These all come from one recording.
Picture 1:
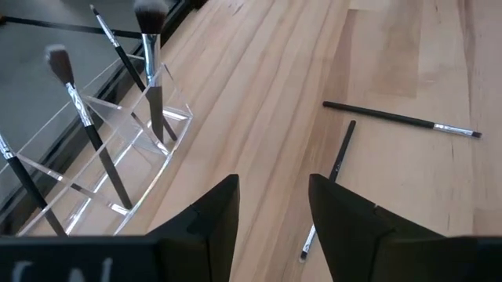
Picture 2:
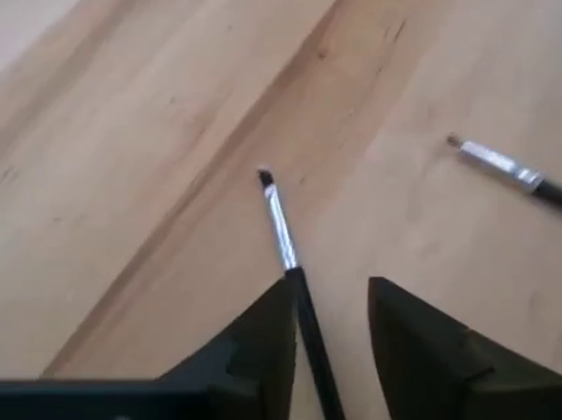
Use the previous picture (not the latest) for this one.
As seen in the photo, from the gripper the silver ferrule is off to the left.
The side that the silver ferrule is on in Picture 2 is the right.
